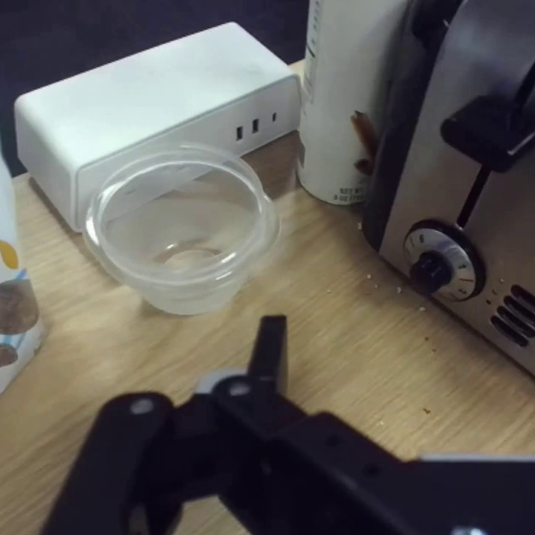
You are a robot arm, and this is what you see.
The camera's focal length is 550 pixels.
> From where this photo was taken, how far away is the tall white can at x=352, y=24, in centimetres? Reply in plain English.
The estimated depth of the tall white can at x=352, y=24 from the camera is 27.0 cm.
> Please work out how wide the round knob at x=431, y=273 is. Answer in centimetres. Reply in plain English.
The true width of the round knob at x=431, y=273 is 2.1 cm.
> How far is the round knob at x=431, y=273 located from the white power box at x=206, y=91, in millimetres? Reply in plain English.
The real-world distance between the round knob at x=431, y=273 and the white power box at x=206, y=91 is approximately 186 mm.
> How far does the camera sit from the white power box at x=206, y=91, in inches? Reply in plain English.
Relative to the camera, the white power box at x=206, y=91 sits at a depth of 13.7 in.
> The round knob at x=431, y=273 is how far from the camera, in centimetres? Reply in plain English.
The depth of the round knob at x=431, y=273 is 28.5 cm.
